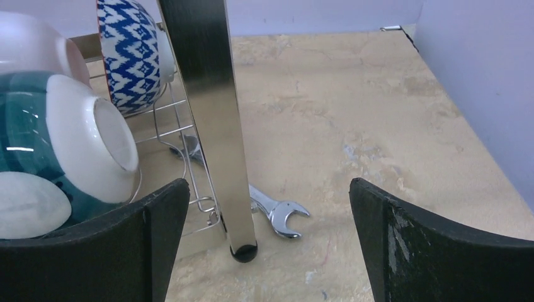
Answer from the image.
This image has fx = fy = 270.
[INFO] end effector lateral offset to the bowl @ 67,143: left: 11 centimetres
[INFO] distance from fingertips to the wrench @ 277,210: 10 centimetres
